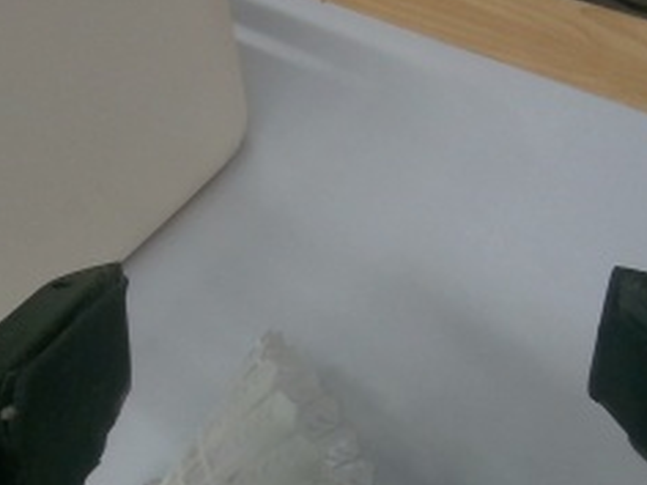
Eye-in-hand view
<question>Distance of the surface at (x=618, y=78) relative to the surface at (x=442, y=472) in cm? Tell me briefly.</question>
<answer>About 23.7 cm, straight-line.</answer>
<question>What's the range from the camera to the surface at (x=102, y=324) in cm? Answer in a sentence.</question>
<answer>The surface at (x=102, y=324) sits about 8.3 cm away.</answer>
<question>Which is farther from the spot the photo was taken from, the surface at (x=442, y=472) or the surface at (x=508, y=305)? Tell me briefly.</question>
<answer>the surface at (x=508, y=305)</answer>
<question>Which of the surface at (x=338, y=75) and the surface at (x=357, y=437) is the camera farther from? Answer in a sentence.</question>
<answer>I think the surface at (x=338, y=75).</answer>
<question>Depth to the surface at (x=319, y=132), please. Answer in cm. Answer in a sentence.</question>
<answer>That's 28.3 cm.</answer>
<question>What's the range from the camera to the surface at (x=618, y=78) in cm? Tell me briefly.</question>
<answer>Looks like 31.9 cm.</answer>
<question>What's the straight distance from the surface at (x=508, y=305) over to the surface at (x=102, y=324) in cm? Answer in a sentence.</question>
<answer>It's about 17.0 cm.</answer>
